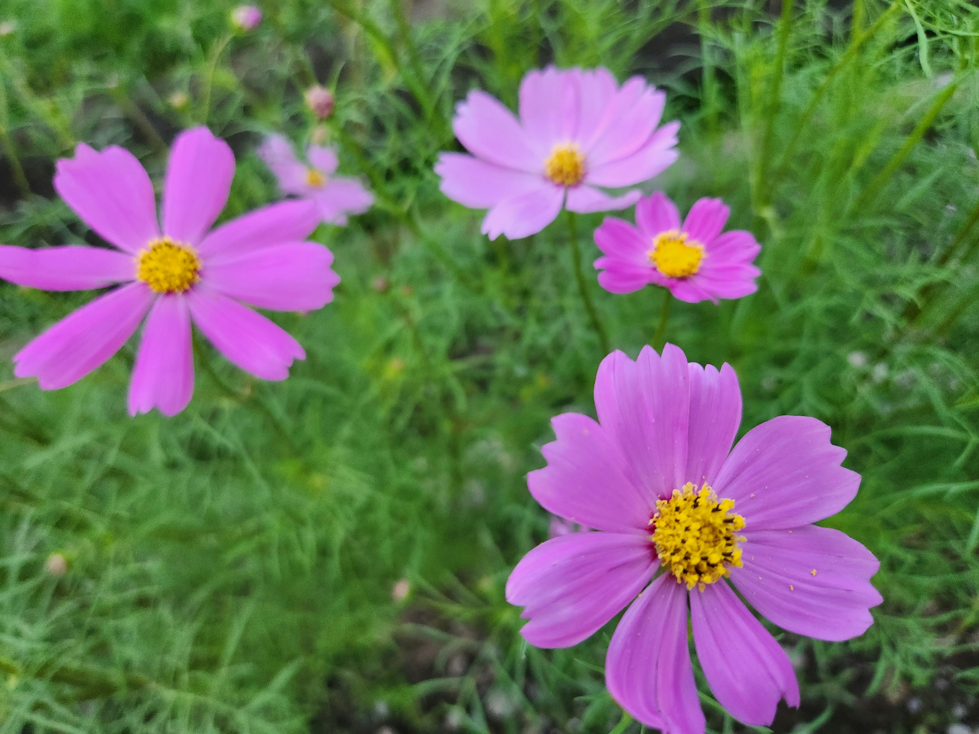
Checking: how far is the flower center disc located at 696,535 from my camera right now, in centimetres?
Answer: 14.1
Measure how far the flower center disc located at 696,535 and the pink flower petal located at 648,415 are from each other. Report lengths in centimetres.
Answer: 2.4
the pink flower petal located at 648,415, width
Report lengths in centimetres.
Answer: 1.6
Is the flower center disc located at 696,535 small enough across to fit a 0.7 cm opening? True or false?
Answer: False.
